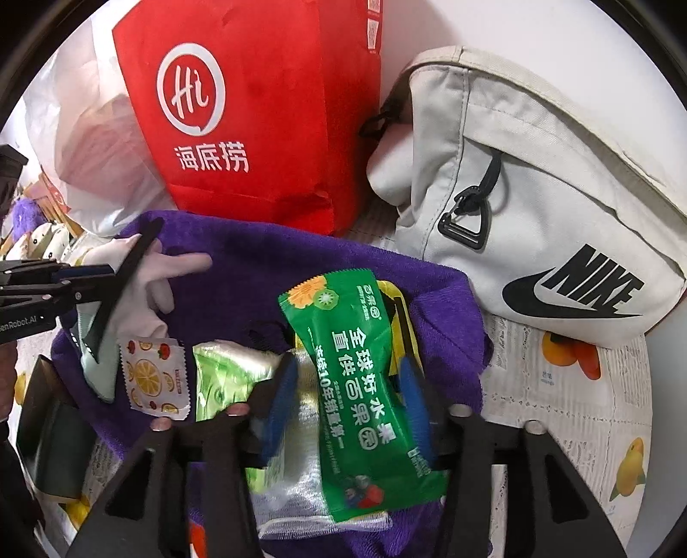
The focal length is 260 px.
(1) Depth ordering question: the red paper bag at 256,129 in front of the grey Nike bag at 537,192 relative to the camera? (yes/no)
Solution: no
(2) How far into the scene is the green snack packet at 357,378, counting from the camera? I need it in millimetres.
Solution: Close to 112 mm.
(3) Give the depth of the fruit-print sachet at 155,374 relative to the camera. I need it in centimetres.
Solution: 14.5 cm.
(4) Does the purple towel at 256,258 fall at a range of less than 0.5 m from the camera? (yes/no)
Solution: yes
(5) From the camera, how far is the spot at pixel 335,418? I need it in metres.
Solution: The depth is 0.102 m.
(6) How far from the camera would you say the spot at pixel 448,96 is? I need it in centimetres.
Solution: It's about 11.6 cm away.
